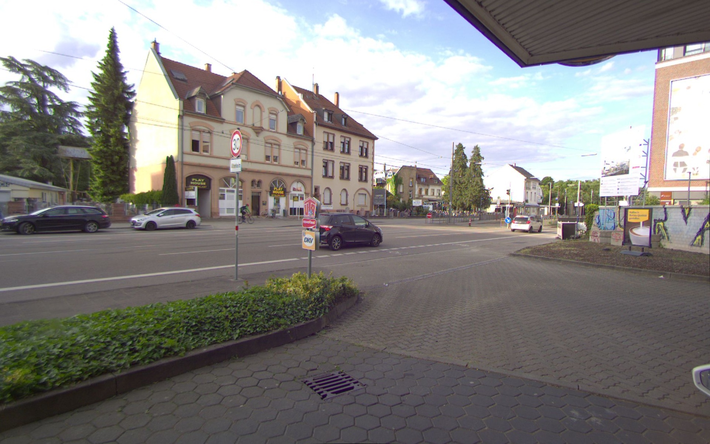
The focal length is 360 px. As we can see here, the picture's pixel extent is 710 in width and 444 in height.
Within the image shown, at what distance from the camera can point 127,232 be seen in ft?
63.9

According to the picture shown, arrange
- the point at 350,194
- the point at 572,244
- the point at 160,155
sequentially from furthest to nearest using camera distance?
the point at 350,194 > the point at 160,155 > the point at 572,244

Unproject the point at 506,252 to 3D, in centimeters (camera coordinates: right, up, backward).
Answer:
(572, -104, -1400)

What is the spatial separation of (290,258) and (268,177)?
2960 centimetres

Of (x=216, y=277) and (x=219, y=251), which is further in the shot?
(x=219, y=251)

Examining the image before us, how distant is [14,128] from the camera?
5909 cm

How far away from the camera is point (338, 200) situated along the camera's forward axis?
1914 inches

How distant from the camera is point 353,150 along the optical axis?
1987 inches

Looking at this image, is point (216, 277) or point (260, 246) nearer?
point (216, 277)

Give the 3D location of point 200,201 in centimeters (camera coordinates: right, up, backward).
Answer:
(-1580, 220, -3652)

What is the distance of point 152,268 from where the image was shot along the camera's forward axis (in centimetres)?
968

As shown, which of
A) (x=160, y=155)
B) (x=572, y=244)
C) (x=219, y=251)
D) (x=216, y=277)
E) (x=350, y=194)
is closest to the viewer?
(x=216, y=277)

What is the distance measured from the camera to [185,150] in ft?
108

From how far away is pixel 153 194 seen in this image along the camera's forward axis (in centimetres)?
3217

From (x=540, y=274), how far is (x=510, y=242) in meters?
9.79

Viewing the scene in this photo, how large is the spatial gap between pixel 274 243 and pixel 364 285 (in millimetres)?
8434

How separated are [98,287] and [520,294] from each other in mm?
8230

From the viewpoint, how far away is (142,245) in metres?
13.6

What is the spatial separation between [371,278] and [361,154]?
43960mm

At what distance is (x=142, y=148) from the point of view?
37477 mm

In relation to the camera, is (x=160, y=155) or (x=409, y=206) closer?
(x=160, y=155)

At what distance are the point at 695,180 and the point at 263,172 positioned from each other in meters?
39.7

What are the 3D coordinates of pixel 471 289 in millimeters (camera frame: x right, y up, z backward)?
(2411, -1326, -7692)
